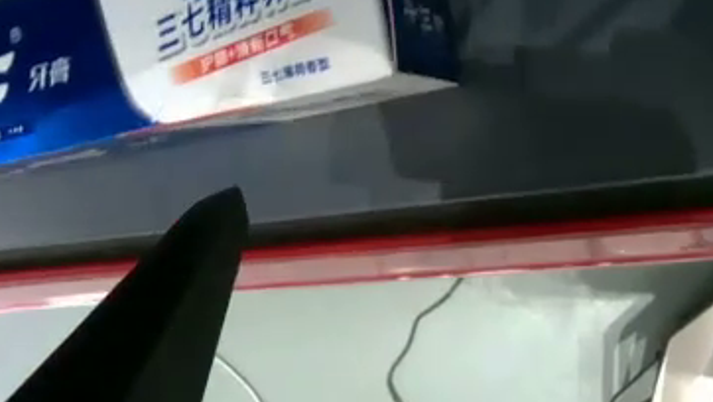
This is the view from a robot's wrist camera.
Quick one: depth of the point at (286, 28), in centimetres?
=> 14.7
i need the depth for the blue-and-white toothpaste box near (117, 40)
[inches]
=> 6.5
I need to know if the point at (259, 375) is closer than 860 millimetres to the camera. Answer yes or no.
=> No.
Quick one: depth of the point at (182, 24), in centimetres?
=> 15.8
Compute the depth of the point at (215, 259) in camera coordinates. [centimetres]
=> 12.9
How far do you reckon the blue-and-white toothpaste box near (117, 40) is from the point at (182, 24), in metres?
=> 0.019
